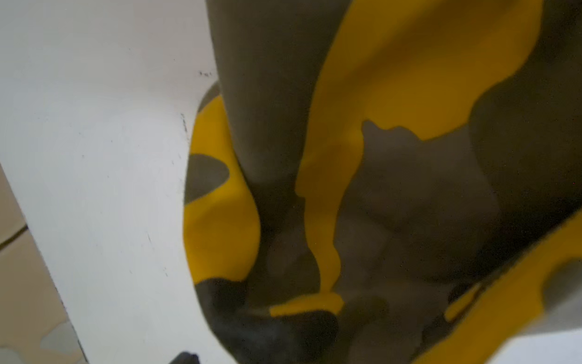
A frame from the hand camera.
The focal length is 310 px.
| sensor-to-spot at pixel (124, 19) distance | 16 centimetres. |
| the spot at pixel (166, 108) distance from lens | 17 centimetres. |
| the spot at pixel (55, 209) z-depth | 23 centimetres. |
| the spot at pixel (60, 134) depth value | 20 centimetres. |
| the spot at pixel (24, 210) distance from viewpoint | 24 centimetres. |
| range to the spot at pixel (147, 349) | 26 centimetres. |
